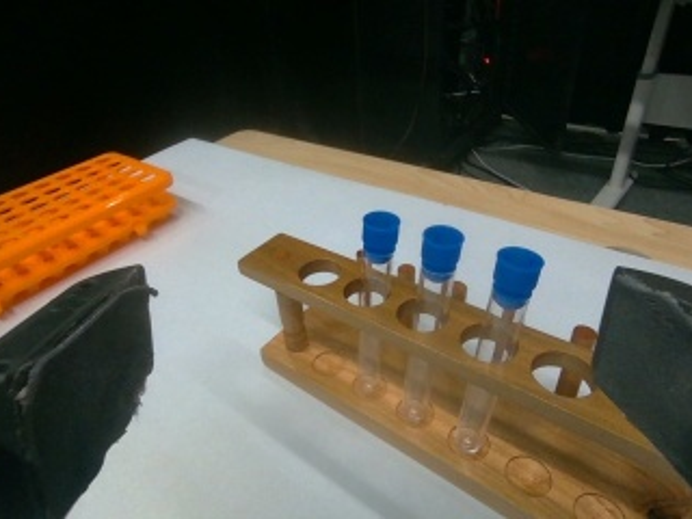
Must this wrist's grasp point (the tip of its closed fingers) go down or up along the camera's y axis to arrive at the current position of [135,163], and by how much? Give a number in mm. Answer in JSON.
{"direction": "up", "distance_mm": 107}

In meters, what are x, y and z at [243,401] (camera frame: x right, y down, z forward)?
(-0.063, 0.086, 0.283)

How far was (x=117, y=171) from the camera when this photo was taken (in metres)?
0.465

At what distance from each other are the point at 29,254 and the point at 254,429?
24.9 cm

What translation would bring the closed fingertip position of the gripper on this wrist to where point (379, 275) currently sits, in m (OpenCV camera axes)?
(0.012, 0.001, 0.101)

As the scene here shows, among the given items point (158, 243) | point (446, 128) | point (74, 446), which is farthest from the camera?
point (446, 128)

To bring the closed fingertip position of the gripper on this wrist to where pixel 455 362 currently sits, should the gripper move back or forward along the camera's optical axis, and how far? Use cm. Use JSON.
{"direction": "forward", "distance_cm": 7.5}

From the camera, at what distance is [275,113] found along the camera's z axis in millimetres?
1732

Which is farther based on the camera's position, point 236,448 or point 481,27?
point 481,27

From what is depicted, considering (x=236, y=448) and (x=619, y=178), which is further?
(x=619, y=178)

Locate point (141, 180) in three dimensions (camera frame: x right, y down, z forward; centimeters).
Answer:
(-20.1, -7.7, 45.1)

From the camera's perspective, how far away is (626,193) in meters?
1.641

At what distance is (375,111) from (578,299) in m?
1.423

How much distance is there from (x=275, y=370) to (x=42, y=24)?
3.347ft

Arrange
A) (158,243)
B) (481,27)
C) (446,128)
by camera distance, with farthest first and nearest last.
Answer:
(481,27)
(446,128)
(158,243)

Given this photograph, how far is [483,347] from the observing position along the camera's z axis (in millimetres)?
195

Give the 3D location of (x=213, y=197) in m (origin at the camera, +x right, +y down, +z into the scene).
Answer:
(-0.145, -0.067, 0.505)

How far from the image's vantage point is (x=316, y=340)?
0.299m

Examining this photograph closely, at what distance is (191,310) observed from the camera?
0.356 m

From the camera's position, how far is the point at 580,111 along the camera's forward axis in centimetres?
204.9

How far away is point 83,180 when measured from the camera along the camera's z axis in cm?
45.5

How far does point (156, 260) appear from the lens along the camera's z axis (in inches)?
16.34

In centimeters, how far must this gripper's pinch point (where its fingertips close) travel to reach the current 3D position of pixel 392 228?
8.9

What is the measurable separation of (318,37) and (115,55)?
27.79 inches

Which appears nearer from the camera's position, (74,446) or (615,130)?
(74,446)

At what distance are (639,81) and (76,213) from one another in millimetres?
1579

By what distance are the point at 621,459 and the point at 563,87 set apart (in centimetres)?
156.0
